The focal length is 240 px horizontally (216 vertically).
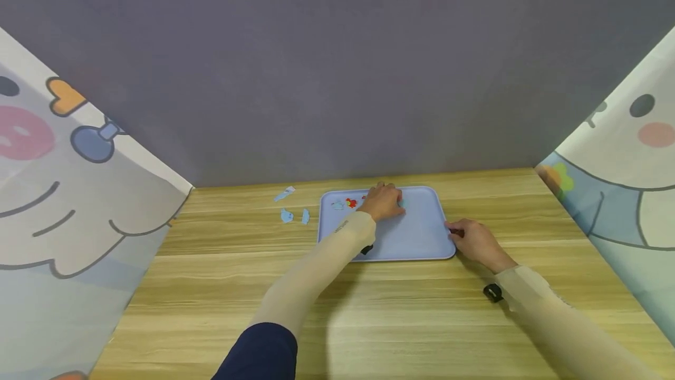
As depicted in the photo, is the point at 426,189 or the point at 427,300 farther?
the point at 426,189

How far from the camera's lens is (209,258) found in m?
0.578

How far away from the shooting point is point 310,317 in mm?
463

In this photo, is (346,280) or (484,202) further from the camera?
(484,202)

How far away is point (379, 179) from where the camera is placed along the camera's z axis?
27.41 inches

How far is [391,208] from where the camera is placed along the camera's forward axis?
50.9 cm

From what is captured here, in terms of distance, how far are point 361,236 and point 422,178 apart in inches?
12.56

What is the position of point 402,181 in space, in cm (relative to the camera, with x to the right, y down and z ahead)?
(17.7, -2.6, 66.7)

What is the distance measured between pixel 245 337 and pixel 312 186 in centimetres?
46.5

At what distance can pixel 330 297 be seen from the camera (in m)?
0.486

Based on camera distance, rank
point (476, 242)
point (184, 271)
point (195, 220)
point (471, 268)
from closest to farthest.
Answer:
point (476, 242) < point (471, 268) < point (184, 271) < point (195, 220)

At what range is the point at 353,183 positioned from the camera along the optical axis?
694 millimetres

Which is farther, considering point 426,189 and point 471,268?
point 426,189

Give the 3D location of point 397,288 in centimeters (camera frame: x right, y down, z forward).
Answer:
(11.6, 22.0, 47.7)

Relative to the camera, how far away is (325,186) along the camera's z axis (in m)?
0.698

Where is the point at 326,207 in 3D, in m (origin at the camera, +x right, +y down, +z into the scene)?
(-0.035, 0.051, 0.628)

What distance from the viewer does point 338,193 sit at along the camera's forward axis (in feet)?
2.164

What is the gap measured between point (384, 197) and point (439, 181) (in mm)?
227

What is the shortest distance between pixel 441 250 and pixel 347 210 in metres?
0.243

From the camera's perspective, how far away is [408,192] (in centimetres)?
63.1

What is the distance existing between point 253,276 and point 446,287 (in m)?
0.400

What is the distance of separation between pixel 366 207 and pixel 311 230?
0.574 feet

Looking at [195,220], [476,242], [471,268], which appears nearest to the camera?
[476,242]
